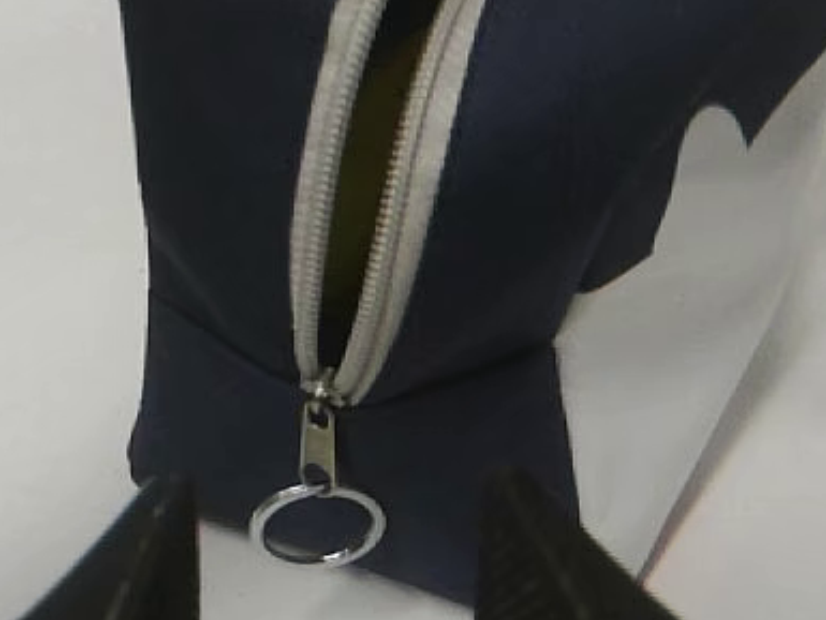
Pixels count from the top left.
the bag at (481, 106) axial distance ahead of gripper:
6.8cm.
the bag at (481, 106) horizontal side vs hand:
Right.
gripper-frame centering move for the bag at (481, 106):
Right 2.5cm, up 3.5cm.
